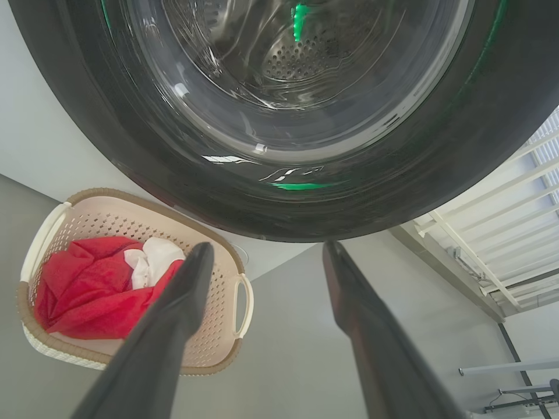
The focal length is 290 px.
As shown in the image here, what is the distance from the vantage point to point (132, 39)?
0.968 feet

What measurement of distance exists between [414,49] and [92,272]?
0.506 meters

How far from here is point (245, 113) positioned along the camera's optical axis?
0.382 metres

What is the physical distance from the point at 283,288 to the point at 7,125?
0.706 m

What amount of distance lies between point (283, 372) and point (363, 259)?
0.785m

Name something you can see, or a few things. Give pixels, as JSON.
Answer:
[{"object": "perforated steel drum", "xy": [296, 58]}]

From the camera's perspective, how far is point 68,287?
37.7 centimetres

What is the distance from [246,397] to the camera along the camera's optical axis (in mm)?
580

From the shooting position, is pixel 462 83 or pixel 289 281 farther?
pixel 289 281

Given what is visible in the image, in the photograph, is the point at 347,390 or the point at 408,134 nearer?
the point at 408,134

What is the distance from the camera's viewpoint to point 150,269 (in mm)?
414

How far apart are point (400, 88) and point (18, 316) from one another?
0.591 m

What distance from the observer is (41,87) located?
12.66 inches

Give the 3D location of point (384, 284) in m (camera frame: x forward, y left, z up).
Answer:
(1.384, -0.516, -0.371)

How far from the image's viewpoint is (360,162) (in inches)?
15.08

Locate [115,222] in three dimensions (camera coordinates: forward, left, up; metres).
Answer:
(0.446, 0.268, -0.020)

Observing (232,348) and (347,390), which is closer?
(232,348)

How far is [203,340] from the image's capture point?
486mm
